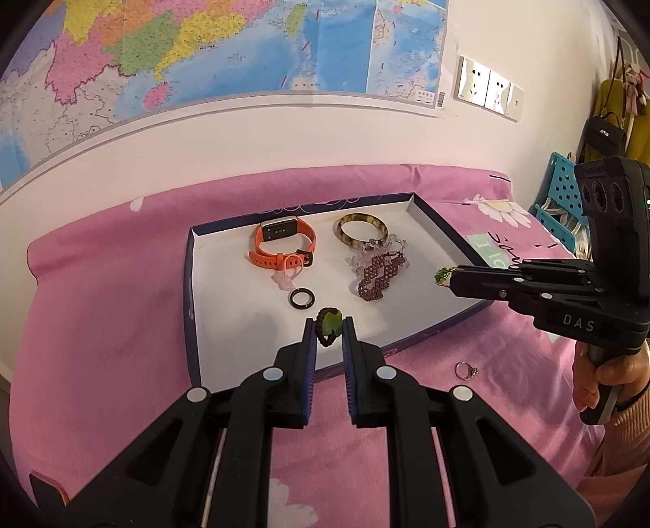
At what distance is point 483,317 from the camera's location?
223 mm

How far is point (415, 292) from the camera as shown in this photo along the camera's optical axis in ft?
0.797

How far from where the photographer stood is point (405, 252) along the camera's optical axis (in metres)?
0.284

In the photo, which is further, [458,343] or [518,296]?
[458,343]

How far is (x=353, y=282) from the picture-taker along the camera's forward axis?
0.803ft

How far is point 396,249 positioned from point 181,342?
0.240m

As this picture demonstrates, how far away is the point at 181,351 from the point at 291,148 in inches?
11.08

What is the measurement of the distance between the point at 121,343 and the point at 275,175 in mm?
278

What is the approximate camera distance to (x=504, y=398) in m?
0.158

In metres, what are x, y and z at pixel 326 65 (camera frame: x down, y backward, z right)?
(-0.253, -0.247, -0.001)

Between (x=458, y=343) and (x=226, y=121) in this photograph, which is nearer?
(x=458, y=343)

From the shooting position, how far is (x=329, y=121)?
1.008 ft

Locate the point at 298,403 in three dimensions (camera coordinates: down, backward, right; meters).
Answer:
(0.045, -0.070, -0.009)

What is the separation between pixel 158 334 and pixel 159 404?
0.222 ft

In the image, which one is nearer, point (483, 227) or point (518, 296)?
point (518, 296)

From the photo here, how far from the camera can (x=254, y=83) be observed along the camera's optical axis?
237 millimetres

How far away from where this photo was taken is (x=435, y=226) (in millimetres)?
306
